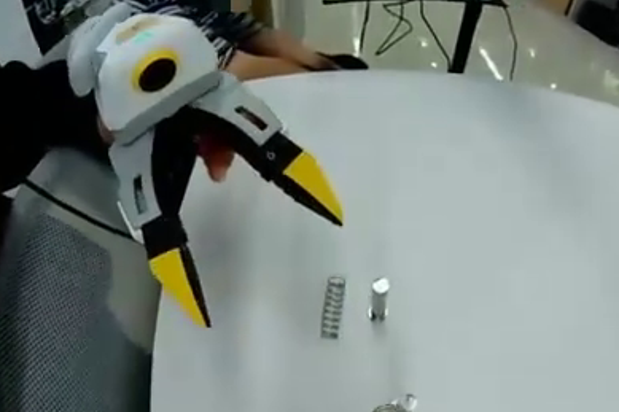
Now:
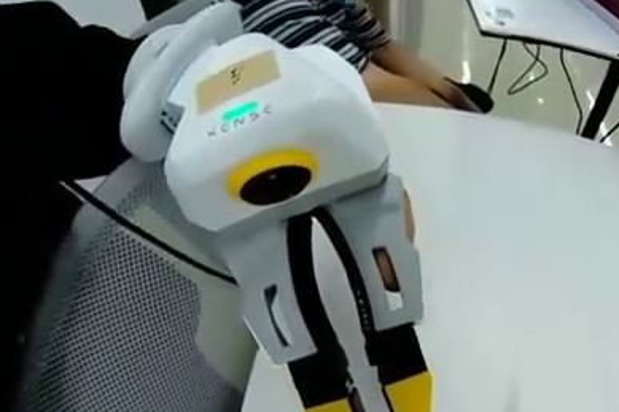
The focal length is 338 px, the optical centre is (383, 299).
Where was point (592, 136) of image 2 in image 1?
[459, 72]
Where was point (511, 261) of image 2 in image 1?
[366, 179]
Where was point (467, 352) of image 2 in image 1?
[333, 257]
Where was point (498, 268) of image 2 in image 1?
[355, 187]
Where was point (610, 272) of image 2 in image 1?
[467, 172]
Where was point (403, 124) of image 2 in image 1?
[268, 96]
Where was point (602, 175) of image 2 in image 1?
[456, 98]
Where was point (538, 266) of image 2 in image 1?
[392, 178]
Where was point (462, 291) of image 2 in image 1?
hidden
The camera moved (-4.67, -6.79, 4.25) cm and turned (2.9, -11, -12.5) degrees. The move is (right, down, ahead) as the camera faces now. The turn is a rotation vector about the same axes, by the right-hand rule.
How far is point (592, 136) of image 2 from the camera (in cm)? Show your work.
Same point in image 1: (459, 72)
Lens distortion: too large to triangulate
Depth ≈ 61.0 cm
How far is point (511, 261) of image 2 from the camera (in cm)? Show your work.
Same point in image 1: (366, 179)
Lens distortion: too large to triangulate
Depth ≈ 30.2 cm
